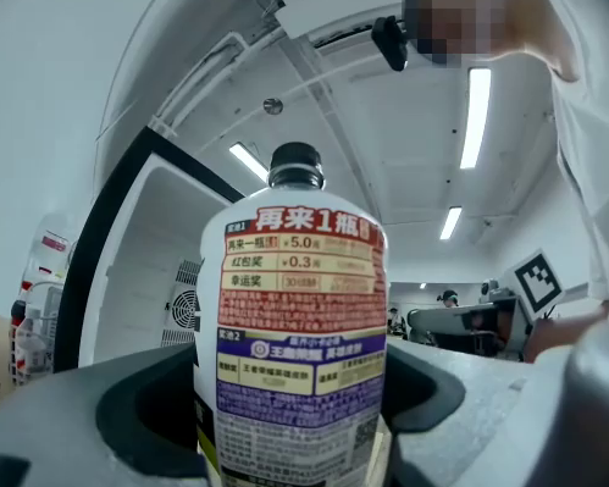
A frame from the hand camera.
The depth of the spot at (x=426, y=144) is 7.6 ft.
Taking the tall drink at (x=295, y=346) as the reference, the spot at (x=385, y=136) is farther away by 7.7 ft.
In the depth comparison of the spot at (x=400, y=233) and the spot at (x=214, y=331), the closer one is the spot at (x=214, y=331).
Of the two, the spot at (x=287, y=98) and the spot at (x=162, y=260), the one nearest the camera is the spot at (x=162, y=260).
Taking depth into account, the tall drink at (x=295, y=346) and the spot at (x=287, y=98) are 9.7 ft apart.
